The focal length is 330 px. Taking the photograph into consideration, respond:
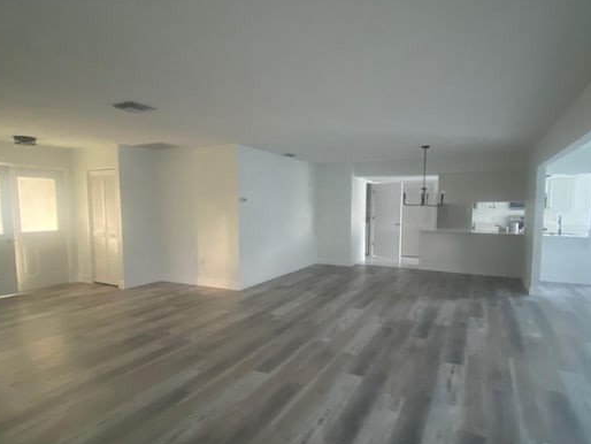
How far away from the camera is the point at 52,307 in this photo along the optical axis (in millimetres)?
5211

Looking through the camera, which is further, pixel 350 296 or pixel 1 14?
pixel 350 296

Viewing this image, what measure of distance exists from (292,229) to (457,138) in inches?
154

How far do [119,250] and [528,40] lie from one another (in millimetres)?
6697

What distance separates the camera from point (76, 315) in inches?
188

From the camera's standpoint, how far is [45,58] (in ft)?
8.31

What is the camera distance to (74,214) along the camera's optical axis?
695 cm

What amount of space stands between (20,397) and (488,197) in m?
7.87

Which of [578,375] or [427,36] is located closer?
[427,36]

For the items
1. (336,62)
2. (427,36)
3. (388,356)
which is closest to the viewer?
(427,36)

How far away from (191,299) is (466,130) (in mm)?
4956

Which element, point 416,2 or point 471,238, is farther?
point 471,238

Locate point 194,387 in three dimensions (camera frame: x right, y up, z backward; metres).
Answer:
(-0.84, -1.40, -2.76)

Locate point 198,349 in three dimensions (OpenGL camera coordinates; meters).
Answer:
(-1.03, -1.37, -3.51)

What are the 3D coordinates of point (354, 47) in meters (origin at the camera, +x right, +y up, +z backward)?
(0.40, 1.16, -2.20)

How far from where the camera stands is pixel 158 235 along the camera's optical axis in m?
6.85

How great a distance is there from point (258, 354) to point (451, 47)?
3.13 metres

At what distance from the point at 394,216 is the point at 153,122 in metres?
7.17

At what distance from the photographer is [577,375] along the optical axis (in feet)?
8.92

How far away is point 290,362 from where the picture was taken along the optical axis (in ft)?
10.3

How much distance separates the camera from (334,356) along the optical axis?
3.24 metres

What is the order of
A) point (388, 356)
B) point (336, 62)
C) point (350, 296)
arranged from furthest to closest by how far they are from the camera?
point (350, 296) → point (388, 356) → point (336, 62)

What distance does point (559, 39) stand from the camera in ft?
6.47
